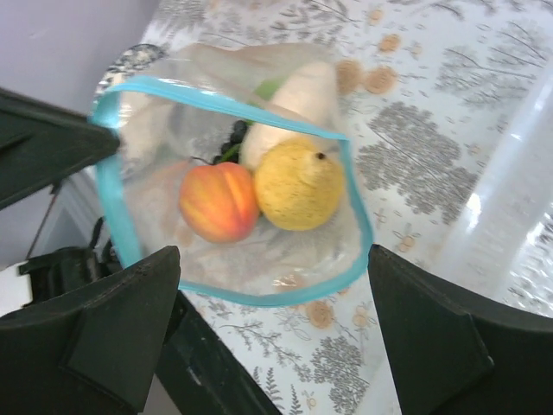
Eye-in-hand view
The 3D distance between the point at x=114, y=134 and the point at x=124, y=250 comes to 6.4 centimetres.
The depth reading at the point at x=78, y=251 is 40.9 centimetres.
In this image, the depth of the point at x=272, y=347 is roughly 37.9 centimetres.
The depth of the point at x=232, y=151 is 39.8 centimetres.
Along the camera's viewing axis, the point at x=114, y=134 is 16.5 centimetres out.
